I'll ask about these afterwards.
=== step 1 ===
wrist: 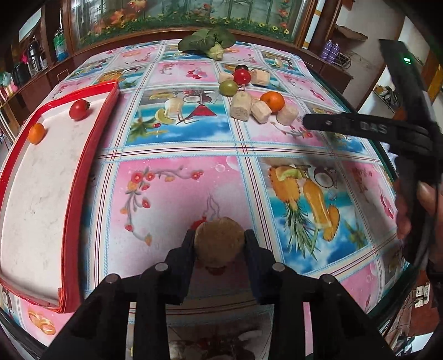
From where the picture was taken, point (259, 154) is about one hundred eighty millimetres away.
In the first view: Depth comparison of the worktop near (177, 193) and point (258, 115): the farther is point (258, 115).
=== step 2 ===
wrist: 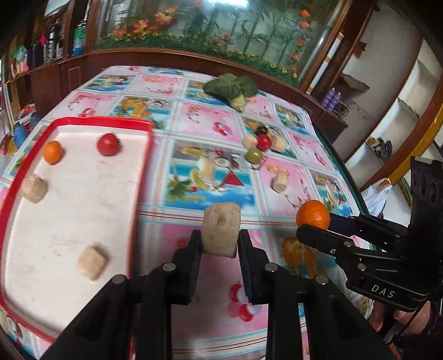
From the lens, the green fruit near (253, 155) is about two hundred seventy-one millimetres away.
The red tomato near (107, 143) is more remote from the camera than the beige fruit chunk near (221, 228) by seventy-two millimetres.
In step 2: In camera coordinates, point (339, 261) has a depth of one hundred three millimetres.
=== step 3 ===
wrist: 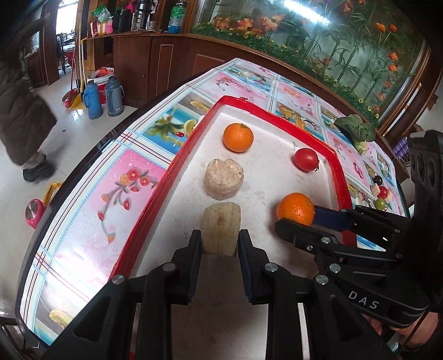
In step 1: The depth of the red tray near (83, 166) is one hundred sixteen millimetres.
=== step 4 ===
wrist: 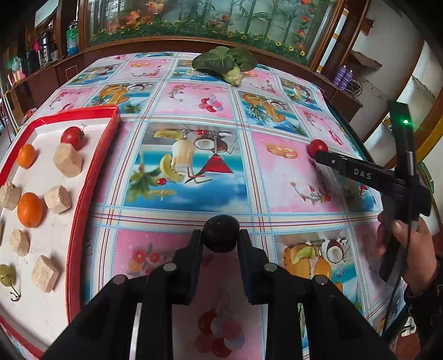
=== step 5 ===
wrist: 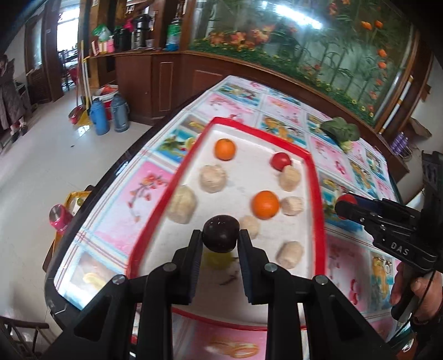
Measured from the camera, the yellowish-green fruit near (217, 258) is one hundred sixty millimetres away.
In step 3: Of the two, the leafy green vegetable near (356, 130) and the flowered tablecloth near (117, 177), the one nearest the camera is the flowered tablecloth.
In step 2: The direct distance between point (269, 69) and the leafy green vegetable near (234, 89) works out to one thousand forty-nine millimetres.
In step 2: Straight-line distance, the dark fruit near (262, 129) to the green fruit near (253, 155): one hundred three millimetres.
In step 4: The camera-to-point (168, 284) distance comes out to sixty-three millimetres.
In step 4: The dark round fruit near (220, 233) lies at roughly one hundred eight millimetres from the camera.
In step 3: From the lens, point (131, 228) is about one hundred twenty millimetres away.
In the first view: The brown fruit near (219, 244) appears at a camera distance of ninety-nine millimetres.
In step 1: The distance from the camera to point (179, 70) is two hundred sixty-nine millimetres.
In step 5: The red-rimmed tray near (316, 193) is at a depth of two hundred thirty-eight millimetres.
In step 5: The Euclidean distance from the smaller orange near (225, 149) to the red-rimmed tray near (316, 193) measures one hundred fifty-nine millimetres.
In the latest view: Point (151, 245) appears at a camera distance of one hundred sixty-seven millimetres.
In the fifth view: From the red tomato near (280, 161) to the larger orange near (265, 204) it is one hundred millimetres.
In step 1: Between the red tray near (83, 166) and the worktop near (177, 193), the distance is ninety-four millimetres.
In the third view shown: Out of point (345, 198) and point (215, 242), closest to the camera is point (215, 242).
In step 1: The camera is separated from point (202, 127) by one hundred ninety millimetres.
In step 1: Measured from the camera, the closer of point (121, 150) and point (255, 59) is point (121, 150).
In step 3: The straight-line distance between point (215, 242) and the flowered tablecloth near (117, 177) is one hundred four millimetres.
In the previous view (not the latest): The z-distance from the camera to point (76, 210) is ninety-six millimetres.
